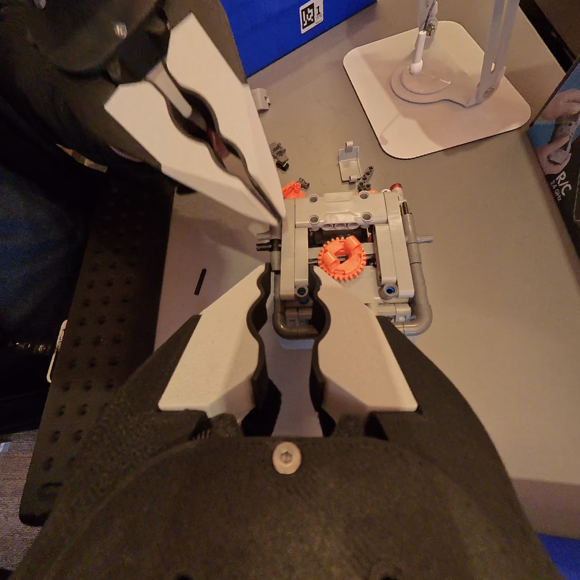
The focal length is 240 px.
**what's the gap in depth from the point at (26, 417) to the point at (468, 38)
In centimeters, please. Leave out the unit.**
6.2

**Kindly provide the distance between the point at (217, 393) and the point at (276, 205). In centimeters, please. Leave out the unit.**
9.6

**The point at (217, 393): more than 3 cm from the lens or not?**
yep

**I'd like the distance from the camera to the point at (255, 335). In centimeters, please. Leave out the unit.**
8.4

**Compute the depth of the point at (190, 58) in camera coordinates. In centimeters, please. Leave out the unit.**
11.8

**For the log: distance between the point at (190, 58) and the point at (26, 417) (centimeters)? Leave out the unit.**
38.5

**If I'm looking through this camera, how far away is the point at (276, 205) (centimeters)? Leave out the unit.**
12.8

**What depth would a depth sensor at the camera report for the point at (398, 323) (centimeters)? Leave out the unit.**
13.1

